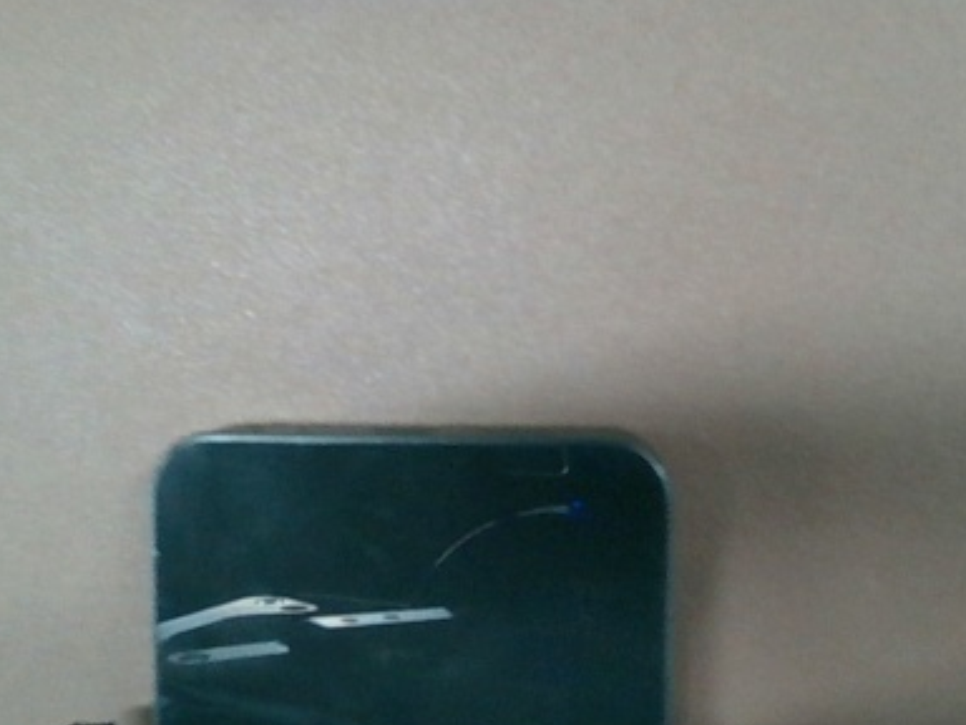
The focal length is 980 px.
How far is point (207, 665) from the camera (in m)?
0.136
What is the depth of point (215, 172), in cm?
15.0
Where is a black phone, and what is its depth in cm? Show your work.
Pixel: (413, 623)
Edge pixels: (157, 713), (667, 713)
Apparent size = 667 - 157 = 510 px
Physical size ~ 7.1 cm
Depth = focal length * physical size / apparent size = 980 * 7.1 / 510 = 13.6 cm
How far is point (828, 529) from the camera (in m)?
0.138
